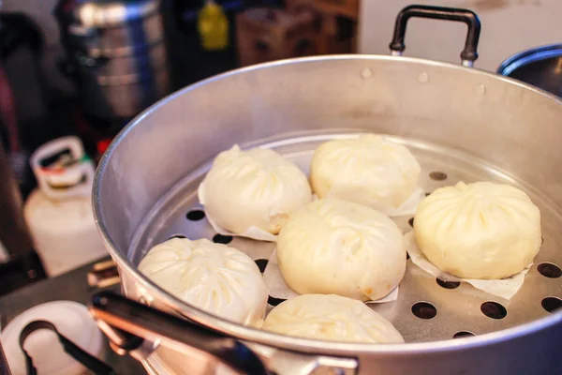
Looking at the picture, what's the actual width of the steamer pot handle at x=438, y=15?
approximately 0.087 m
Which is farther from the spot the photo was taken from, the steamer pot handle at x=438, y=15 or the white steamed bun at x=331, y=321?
the steamer pot handle
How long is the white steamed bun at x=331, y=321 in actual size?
approximately 0.109 m
